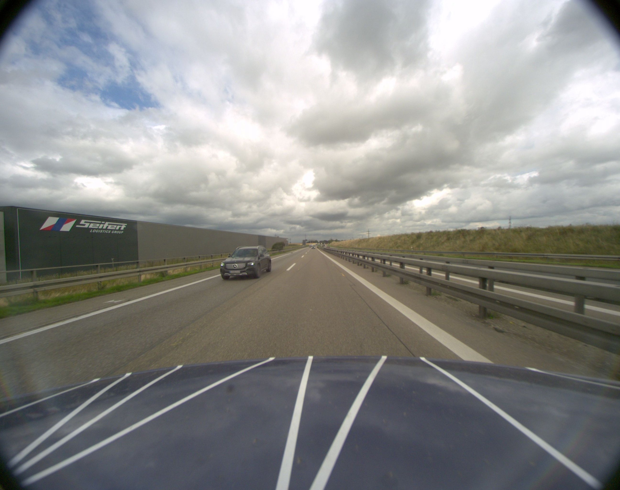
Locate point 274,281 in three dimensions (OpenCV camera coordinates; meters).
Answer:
(-1.79, 1.65, 10.63)

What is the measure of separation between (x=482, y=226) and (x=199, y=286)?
5168 centimetres

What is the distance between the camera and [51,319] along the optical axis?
19.2ft

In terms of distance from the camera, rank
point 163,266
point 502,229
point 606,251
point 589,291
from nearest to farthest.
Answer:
point 589,291 < point 163,266 < point 606,251 < point 502,229

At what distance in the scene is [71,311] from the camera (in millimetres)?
6488

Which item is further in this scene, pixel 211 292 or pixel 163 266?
pixel 163 266

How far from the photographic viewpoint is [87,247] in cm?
5894

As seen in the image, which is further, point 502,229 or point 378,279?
point 502,229

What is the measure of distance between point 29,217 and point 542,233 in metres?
95.6

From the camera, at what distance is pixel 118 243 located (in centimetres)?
6782

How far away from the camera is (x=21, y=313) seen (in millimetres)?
6085

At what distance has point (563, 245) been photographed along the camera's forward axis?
2625 centimetres

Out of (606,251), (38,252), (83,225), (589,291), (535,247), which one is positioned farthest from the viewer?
(83,225)

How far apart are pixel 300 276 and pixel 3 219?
71.8 metres

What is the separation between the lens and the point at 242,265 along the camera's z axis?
33.9 feet

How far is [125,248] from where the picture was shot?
70.4 meters

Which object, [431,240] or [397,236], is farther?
[397,236]

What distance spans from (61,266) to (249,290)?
242ft

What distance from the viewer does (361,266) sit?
16010 millimetres

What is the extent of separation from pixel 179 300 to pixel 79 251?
75.2 meters

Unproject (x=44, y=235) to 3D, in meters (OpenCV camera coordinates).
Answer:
(-61.10, -2.84, 49.80)

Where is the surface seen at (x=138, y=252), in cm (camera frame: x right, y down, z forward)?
(-5974, 161, 7540)

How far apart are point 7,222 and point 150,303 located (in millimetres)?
70485
